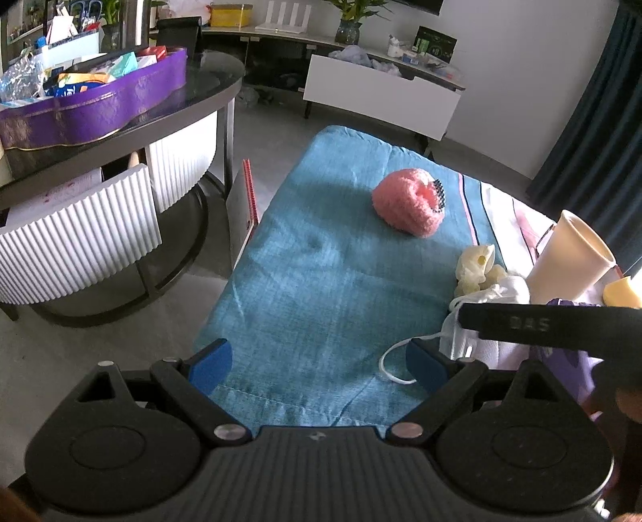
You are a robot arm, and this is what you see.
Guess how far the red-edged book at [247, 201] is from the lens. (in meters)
0.636m.
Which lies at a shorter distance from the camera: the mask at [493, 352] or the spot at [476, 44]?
The mask at [493, 352].
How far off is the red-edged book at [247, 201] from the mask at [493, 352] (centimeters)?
57.4cm.
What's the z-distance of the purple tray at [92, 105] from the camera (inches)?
7.9in.
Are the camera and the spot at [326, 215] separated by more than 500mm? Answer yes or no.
No.
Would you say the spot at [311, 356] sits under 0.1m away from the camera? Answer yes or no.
No.
